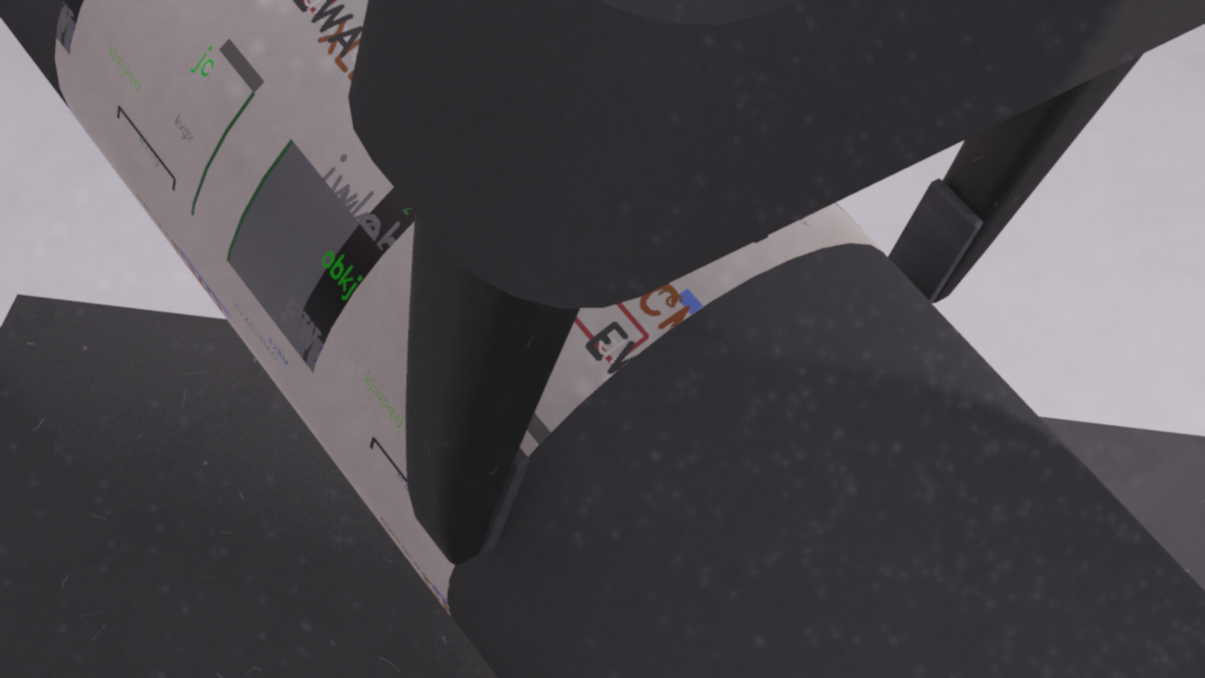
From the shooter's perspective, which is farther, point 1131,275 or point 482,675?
point 1131,275

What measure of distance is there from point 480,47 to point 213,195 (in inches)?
5.36

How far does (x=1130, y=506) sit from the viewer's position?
0.606 metres

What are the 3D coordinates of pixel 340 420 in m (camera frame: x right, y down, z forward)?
(-0.039, 0.012, 0.280)

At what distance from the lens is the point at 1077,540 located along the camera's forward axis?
246mm

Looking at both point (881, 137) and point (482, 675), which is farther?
point (482, 675)

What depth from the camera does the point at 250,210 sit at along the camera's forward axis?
282 millimetres

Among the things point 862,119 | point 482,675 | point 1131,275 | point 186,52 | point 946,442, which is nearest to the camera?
point 862,119

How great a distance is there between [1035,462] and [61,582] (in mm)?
416

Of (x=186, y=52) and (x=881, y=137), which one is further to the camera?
(x=186, y=52)

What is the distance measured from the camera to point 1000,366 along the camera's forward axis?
167.2 cm

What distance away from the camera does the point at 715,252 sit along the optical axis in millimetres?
185

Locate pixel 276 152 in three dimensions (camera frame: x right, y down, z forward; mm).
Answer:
(-49, -28, 278)

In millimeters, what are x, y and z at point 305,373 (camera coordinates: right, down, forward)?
(-45, 5, 283)

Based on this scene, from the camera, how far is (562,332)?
0.693 ft

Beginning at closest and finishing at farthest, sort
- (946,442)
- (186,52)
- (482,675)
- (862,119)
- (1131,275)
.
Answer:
1. (862,119)
2. (946,442)
3. (186,52)
4. (482,675)
5. (1131,275)

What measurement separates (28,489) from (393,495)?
0.379 meters

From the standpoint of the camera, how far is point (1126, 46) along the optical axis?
0.716 ft

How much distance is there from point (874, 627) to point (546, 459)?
1.97 inches

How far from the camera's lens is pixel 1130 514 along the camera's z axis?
265 millimetres

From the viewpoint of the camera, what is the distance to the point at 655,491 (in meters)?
0.247

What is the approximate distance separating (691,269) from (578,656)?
8.6cm
